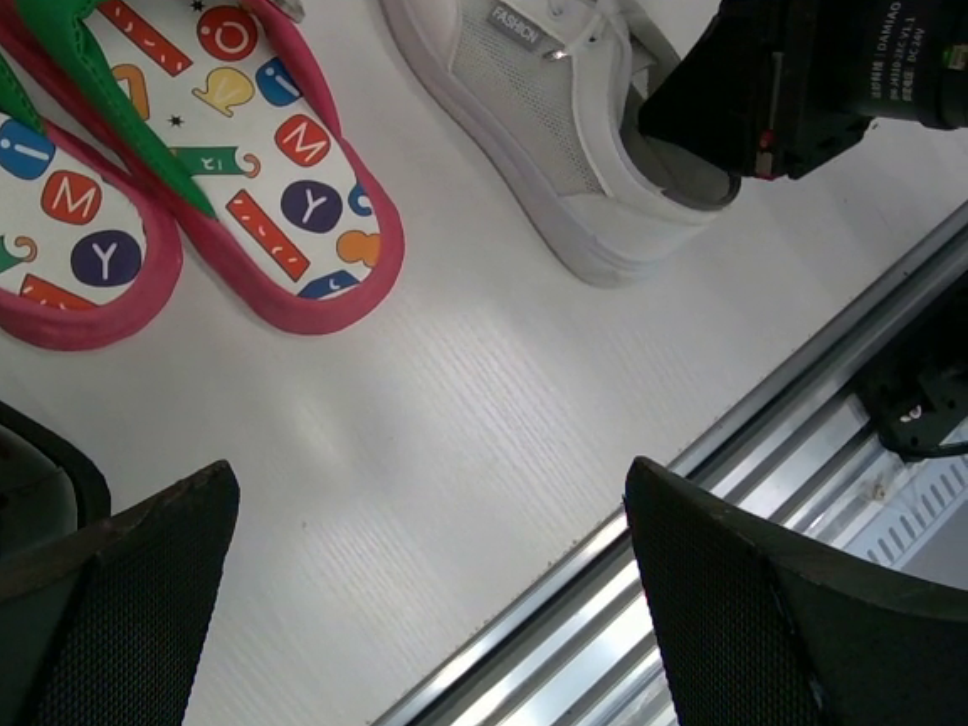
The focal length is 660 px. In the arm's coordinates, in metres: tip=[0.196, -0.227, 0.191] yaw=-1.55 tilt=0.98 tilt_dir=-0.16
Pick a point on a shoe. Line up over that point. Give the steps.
Shoe: pixel (200, 84)
Spot straight below the gripper: (337, 458)
Error right in the image ≈ -0.065 m
Error up in the image ≈ 0.164 m
Image right, in the arm's axes = (cos(yaw), sin(yaw)) = (cos(-1.55), sin(-1.55)) = (0.021, -1.000)
Image up, in the arm's axes = (-sin(yaw), cos(yaw)) = (1.000, 0.021)
Move = error right · image right + error up · image up = -0.065 · (0.021, -1.000) + 0.164 · (1.000, 0.021) = (0.163, 0.068) m
Goal = tip + move = (0.196, -0.227) + (0.163, 0.068) = (0.359, -0.159) m
Length of the move = √(0.163² + 0.068²) = 0.177 m
Lined up before the move (within 0.02 m)? 0.177 ≥ 0.02, so no
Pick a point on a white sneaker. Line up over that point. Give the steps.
White sneaker: pixel (543, 71)
Spot straight below the gripper: (337, 458)
Error right in the image ≈ 0.085 m
Error up in the image ≈ 0.174 m
Image right, in the arm's axes = (cos(yaw), sin(yaw)) = (cos(-1.55), sin(-1.55)) = (0.021, -1.000)
Image up, in the arm's axes = (-sin(yaw), cos(yaw)) = (1.000, 0.021)
Move = error right · image right + error up · image up = 0.085 · (0.021, -1.000) + 0.174 · (1.000, 0.021) = (0.176, -0.081) m
Goal = tip + move = (0.196, -0.227) + (0.176, -0.081) = (0.372, -0.308) m
Length of the move = √(0.176² + (-0.081)²) = 0.194 m
Lined up before the move (within 0.02 m)? 0.194 ≥ 0.02, so no
